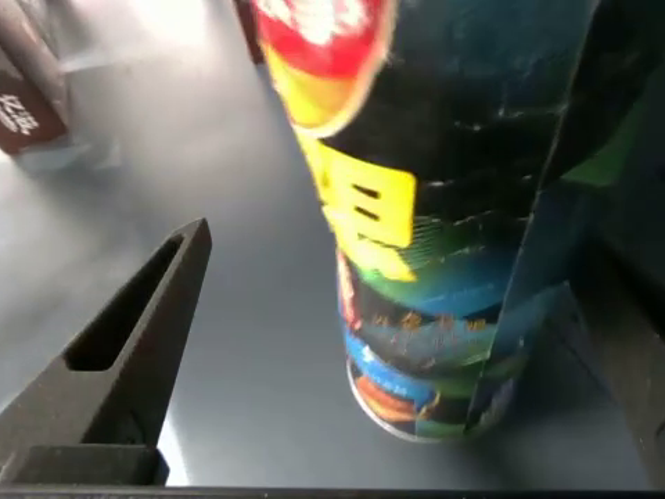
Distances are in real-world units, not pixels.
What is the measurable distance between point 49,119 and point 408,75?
0.328m

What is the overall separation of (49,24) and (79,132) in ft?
0.608

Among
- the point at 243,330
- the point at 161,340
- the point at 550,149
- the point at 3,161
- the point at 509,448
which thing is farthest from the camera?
the point at 3,161

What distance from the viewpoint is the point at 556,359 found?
0.186m

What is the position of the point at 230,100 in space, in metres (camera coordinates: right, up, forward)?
(-0.073, 0.107, 0.329)

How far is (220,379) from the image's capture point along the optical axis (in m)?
0.206

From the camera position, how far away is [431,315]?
0.106 metres

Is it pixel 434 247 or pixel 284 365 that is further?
pixel 284 365

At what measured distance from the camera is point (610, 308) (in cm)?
9.6

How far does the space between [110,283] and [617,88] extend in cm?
24.3

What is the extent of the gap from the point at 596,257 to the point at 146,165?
0.273m

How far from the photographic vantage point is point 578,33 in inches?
2.19

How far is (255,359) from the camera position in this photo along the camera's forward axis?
209 mm

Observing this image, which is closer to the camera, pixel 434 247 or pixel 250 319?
pixel 434 247

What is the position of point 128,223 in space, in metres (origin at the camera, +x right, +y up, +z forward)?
(-0.118, 0.015, 0.268)

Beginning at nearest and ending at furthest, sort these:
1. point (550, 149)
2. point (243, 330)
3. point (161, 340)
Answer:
point (550, 149) < point (161, 340) < point (243, 330)

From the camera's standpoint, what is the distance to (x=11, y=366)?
0.222m

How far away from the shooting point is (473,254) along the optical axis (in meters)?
0.088

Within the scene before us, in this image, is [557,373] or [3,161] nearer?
[557,373]

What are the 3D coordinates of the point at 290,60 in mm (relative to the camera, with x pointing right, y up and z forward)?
(-7, 30, 71)

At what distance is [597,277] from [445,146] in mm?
58

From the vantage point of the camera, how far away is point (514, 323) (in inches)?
4.39

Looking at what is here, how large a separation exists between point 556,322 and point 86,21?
1.582ft
